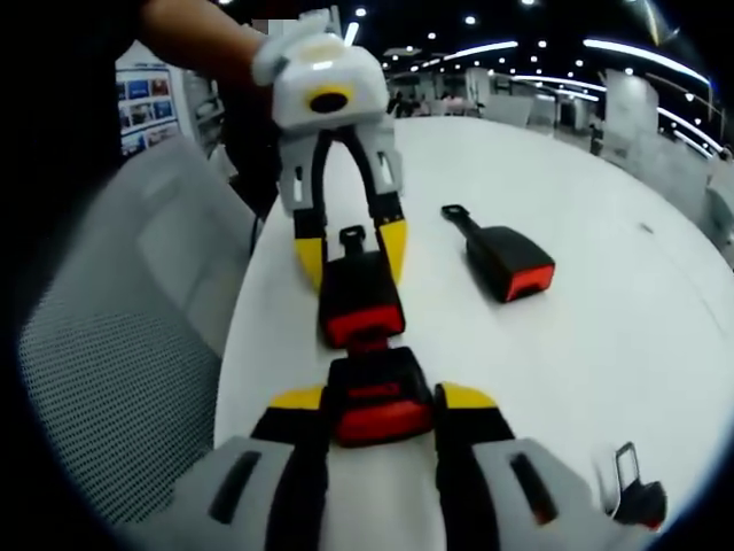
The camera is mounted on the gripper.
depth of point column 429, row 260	21 centimeters
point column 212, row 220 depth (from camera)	24 centimeters
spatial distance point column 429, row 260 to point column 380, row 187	8 centimeters
